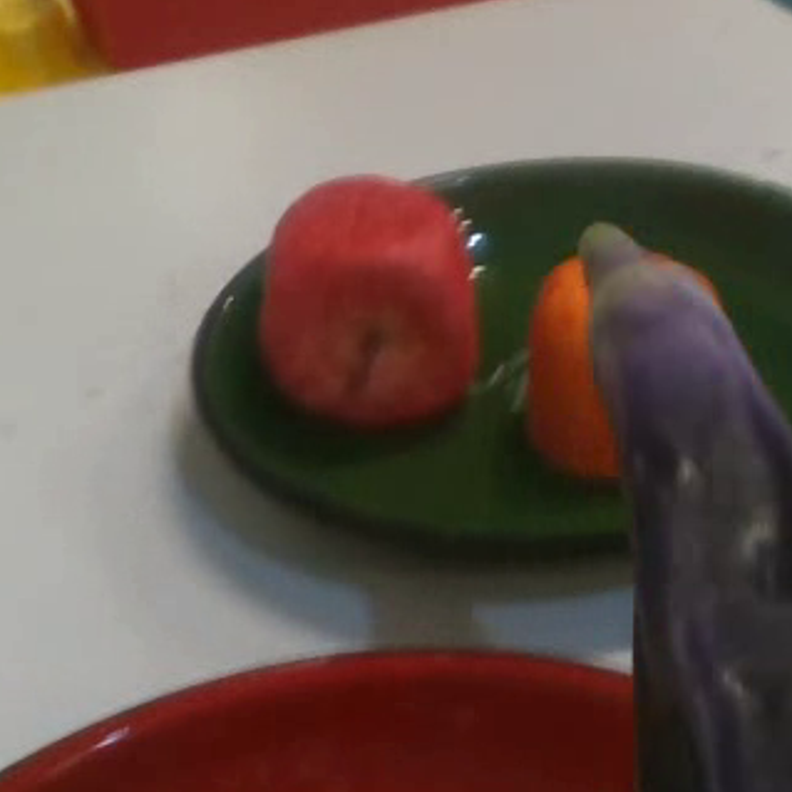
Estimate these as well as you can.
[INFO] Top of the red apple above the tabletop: 64 mm.
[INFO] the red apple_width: 63 mm.
